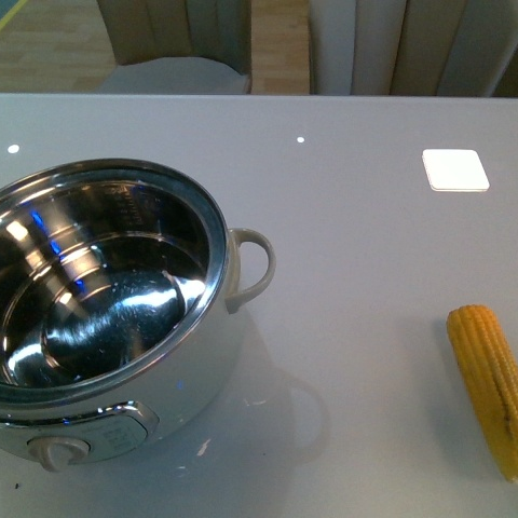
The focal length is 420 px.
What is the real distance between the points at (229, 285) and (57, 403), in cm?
13.8
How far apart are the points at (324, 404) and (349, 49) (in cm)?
94.8
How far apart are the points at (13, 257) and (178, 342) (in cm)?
22.6
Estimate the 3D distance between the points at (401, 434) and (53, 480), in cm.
31.8
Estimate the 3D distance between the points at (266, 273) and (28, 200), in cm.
23.4
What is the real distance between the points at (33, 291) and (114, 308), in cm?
8.7
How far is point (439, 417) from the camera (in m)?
0.407
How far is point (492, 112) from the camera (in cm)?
83.8
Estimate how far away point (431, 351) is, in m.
0.444
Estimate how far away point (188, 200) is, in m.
0.397
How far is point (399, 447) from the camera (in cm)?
42.9
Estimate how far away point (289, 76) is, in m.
1.998
